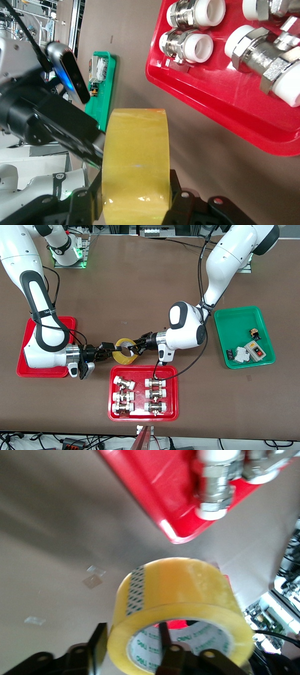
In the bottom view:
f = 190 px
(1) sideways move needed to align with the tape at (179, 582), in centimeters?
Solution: right by 3.3 centimeters
